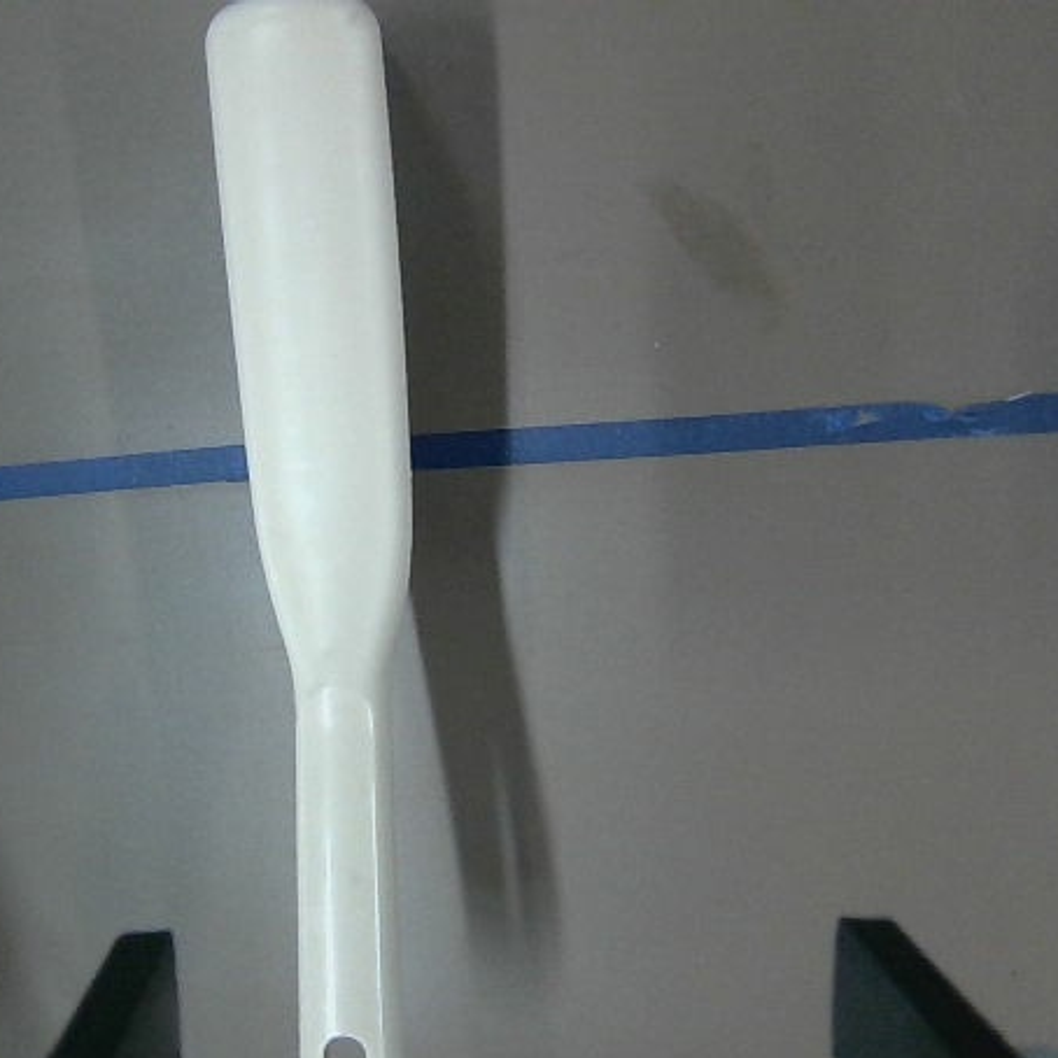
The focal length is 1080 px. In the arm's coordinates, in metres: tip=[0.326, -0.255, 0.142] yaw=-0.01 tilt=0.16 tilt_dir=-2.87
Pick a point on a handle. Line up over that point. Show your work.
Handle: at (297, 64)
Spot straight below the gripper: (543, 681)
Gap right in the image ~ -0.048 m
Gap up in the image ~ 0.150 m
Image right, in the arm's axes = (cos(yaw), sin(yaw)) = (cos(-0.01), sin(-0.01)) = (1.000, -0.010)
Image up, in the arm's axes = (-sin(yaw), cos(yaw)) = (0.010, 1.000)
Move = gap right * image right + gap up * image up = -0.048 * (1.000, -0.010) + 0.150 * (0.010, 1.000) = (-0.046, 0.150) m
Goal = tip + move = (0.326, -0.255) + (-0.046, 0.150) = (0.280, -0.105) m
Length of the move = sqrt((-0.046)**2 + 0.150**2) = 0.157 m
Lined up to begin with (within 0.02 m)? 0.157 >= 0.02, so no
